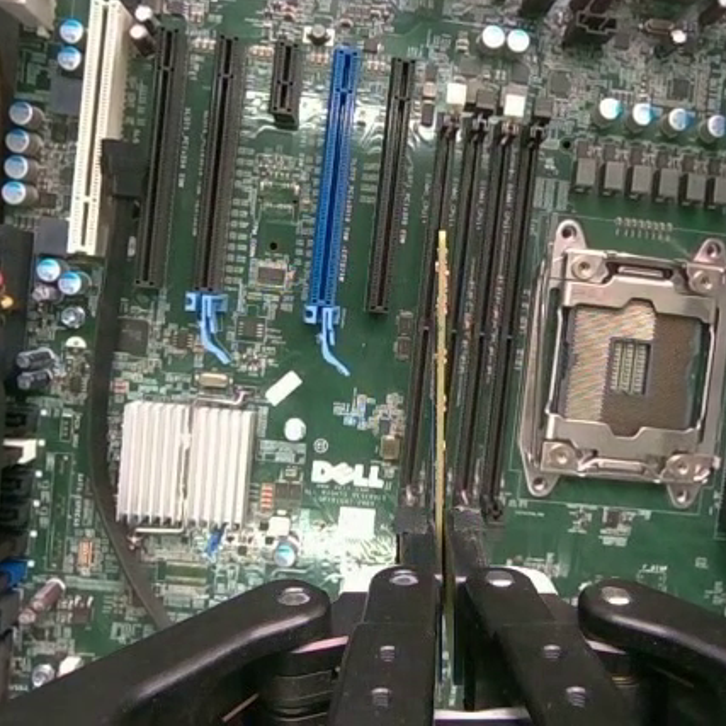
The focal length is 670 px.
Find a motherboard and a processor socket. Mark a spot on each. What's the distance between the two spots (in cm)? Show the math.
Motherboard: pixel (454, 186), depth ≈ 24.3 cm
Processor socket: pixel (629, 334), depth ≈ 24.9 cm
Difference in the image plane ≈ 8.5 cm
Depth difference = 24.9 - 24.3 = 0.6 cm
Total distance = √(difference in the image plane² + depth difference²) = √(8.5² + 0.6²) = 8.5 cm
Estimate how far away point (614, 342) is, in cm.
24.9
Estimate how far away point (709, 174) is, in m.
0.25
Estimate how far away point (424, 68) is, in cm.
24.3
